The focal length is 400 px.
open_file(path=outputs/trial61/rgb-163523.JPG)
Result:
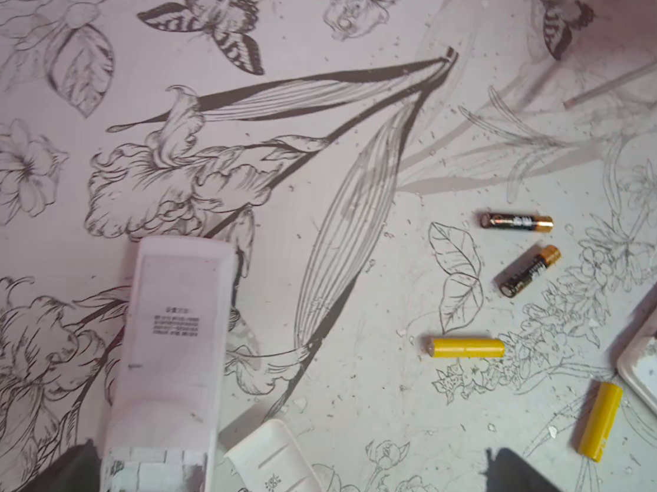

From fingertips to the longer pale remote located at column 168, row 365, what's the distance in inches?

5.3

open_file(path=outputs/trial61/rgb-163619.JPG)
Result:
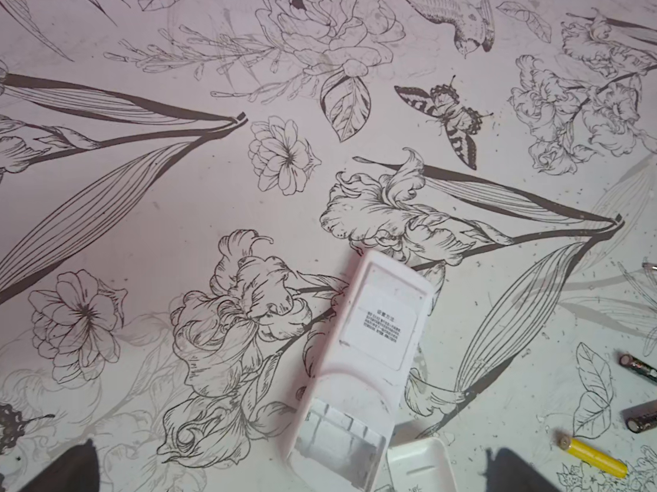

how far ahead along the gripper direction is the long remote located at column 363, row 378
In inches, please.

4.9

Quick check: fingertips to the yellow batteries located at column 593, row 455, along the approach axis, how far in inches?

4.5

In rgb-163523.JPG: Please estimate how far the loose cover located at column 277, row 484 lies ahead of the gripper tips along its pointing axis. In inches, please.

3.0

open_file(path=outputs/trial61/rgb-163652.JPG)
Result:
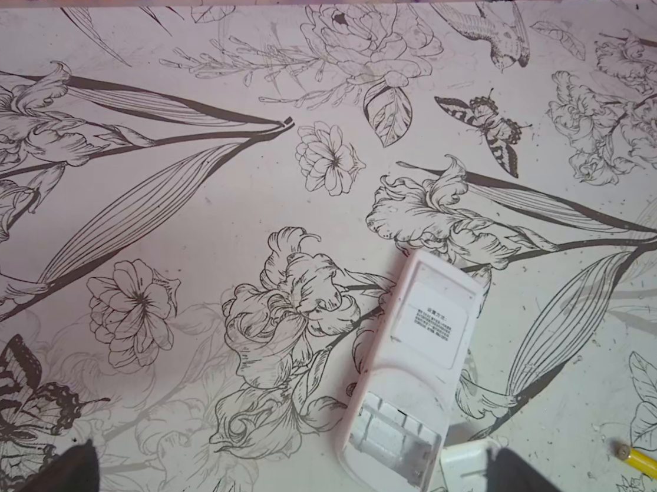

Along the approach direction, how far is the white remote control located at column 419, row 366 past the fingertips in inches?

5.0

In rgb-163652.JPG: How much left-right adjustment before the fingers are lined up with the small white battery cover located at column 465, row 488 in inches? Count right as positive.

+4.2

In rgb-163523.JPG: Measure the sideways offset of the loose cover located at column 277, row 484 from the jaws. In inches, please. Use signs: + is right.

-0.2

